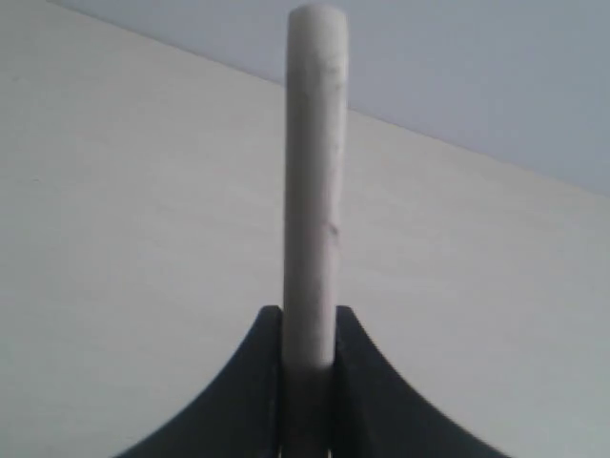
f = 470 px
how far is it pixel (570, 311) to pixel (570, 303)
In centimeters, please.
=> 0.9 centimeters.
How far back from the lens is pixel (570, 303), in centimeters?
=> 37.9 centimeters.
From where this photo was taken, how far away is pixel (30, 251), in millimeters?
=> 250 millimeters.
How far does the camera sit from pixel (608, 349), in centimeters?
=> 35.4 centimeters.
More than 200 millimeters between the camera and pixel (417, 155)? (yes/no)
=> Yes.
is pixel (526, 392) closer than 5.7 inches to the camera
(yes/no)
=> No.
